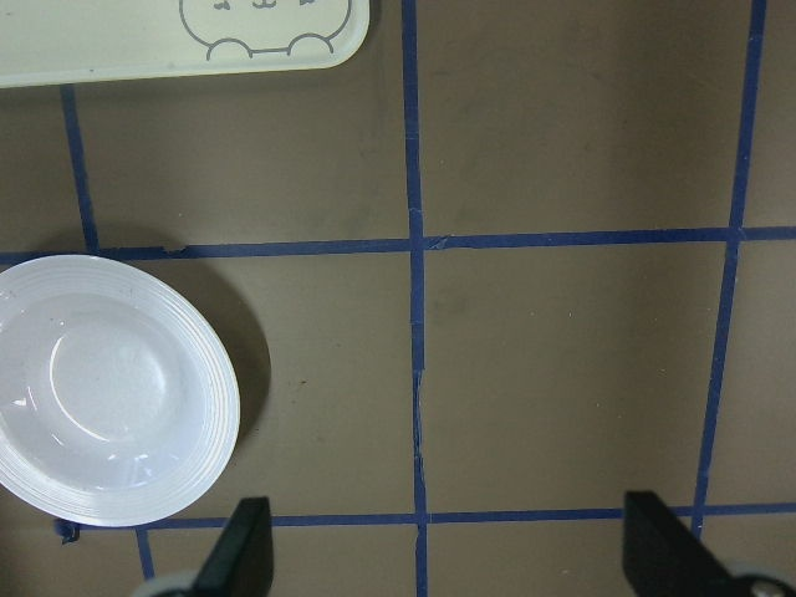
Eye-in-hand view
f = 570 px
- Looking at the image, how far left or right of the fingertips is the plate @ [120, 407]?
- 0.239 m to the left.
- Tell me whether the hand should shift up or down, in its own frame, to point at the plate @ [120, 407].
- Down.
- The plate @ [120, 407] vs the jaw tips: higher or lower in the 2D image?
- Higher.
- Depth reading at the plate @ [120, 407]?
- 0.462 m.
